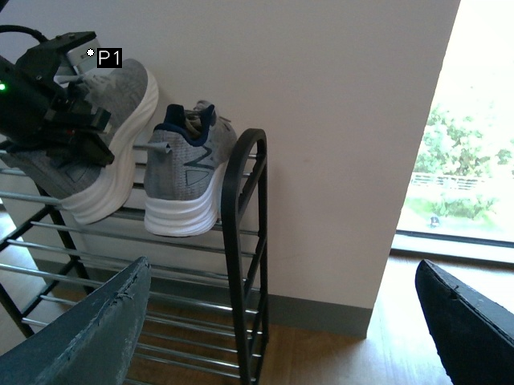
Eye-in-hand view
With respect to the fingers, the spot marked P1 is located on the left.
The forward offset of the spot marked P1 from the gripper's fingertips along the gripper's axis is 278 mm.
